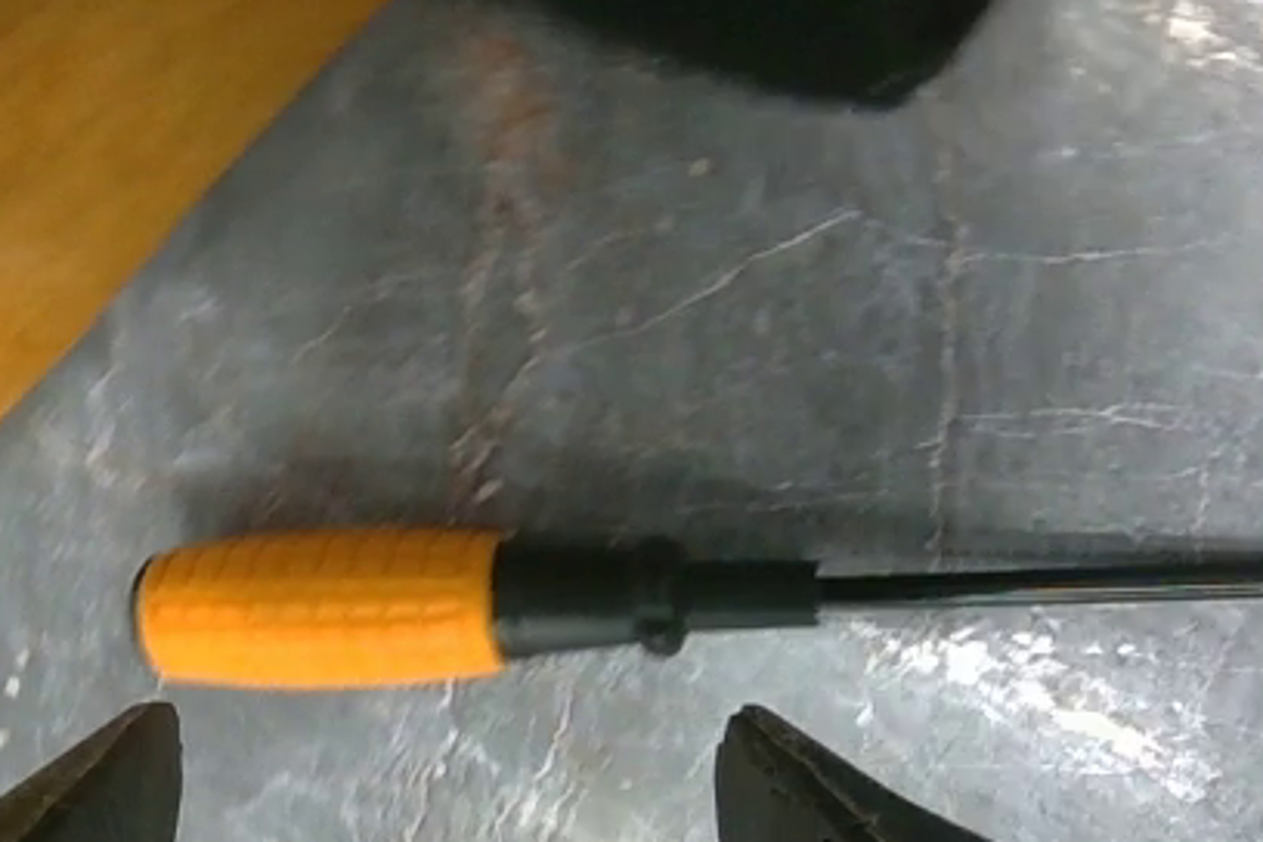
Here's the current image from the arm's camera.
need width of the orange screwdriver handle
I need it in inches. Answer in a sentence. Answer: The real width of the orange screwdriver handle is roughly 0.9 inches.
What's the depth to the orange screwdriver handle, in inches? Answer in a sentence. Answer: The orange screwdriver handle lies at roughly 6.5 inches from the camera.
